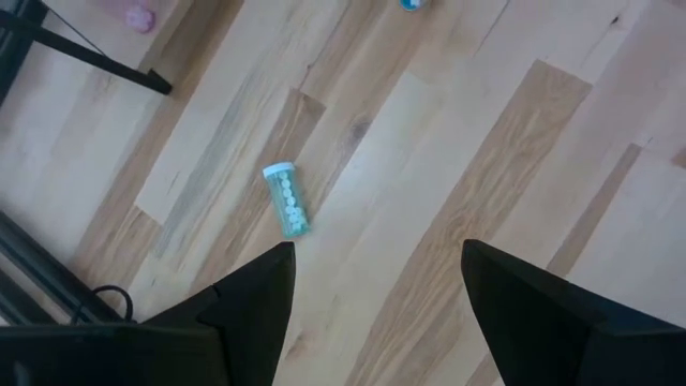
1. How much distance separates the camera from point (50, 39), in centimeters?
22.8
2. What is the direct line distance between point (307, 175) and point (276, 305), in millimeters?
236
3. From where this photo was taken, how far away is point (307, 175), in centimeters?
31.6
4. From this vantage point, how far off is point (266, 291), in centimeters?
7.8
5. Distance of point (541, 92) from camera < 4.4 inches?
no
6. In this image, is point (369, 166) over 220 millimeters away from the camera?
yes
